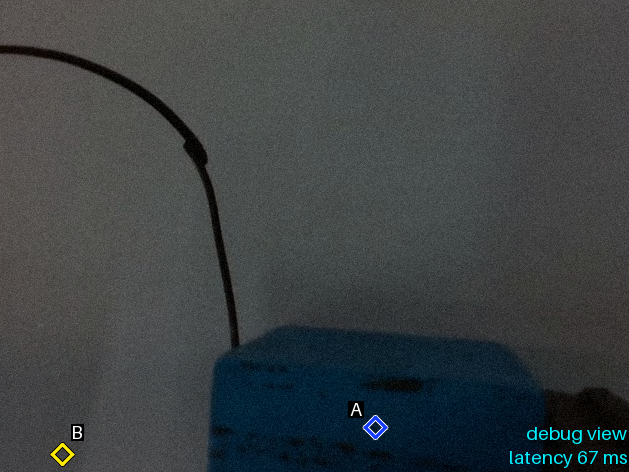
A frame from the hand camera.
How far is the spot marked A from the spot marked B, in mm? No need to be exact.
That's roughly 98 millimeters.
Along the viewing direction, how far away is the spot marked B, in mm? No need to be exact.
It's about 166 millimeters away.
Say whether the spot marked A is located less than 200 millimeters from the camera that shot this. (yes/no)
Yes.
